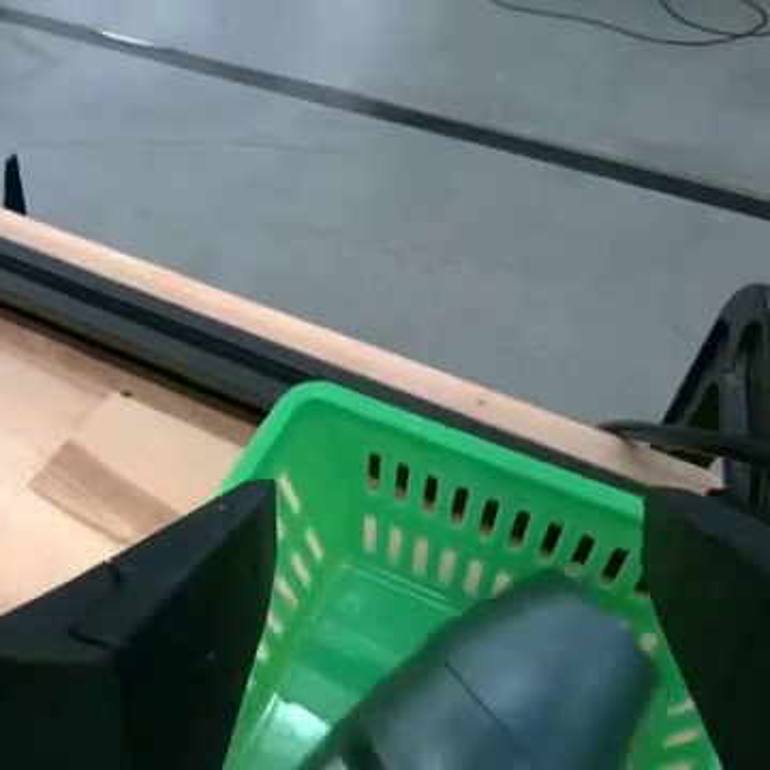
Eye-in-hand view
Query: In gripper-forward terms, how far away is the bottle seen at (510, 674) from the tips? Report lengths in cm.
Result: 0.6
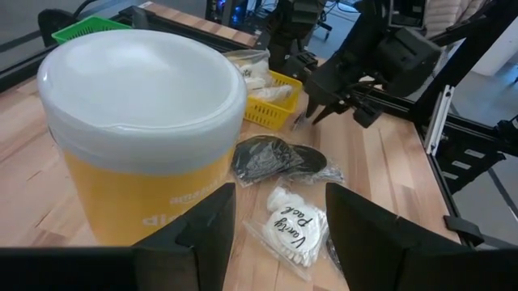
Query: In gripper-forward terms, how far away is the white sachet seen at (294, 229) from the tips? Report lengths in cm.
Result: 16.3
